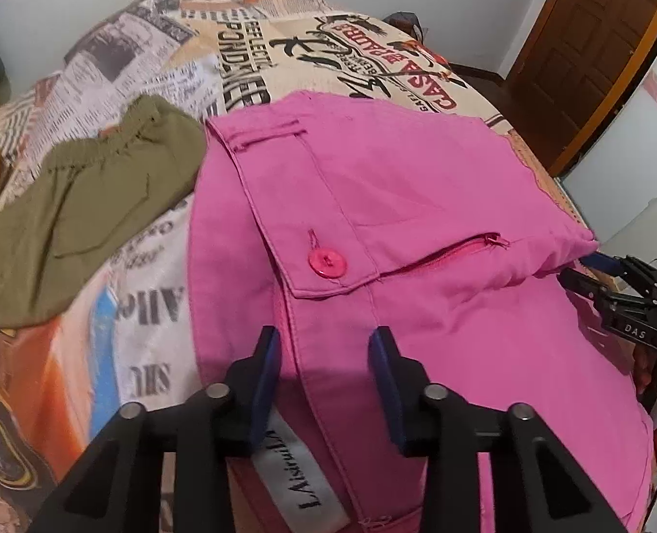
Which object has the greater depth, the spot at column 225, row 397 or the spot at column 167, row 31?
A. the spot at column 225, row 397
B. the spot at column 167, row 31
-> B. the spot at column 167, row 31
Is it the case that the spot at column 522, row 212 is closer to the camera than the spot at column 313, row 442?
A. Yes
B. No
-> B. No
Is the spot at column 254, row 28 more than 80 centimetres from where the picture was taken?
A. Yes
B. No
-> B. No
